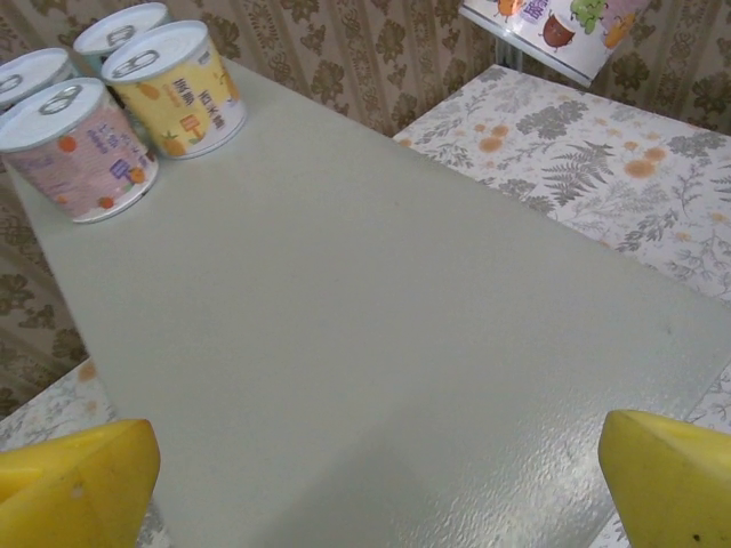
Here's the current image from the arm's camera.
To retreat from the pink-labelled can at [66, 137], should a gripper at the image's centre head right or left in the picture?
right
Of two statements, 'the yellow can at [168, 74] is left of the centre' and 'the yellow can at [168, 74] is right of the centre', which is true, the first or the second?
the first
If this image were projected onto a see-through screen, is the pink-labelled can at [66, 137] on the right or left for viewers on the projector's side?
left
